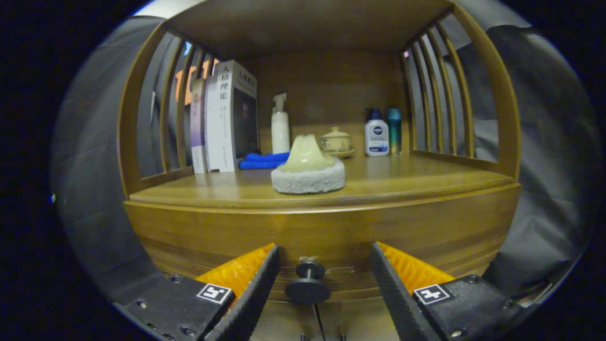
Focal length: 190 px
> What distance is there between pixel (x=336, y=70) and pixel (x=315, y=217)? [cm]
Best guess: 47.7cm.
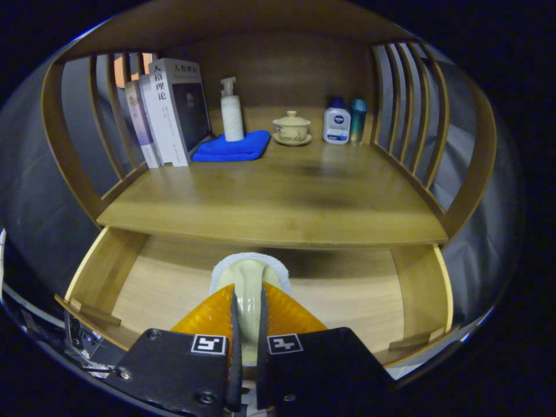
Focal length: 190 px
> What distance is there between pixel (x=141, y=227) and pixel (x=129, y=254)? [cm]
Best guess: 13.9cm.
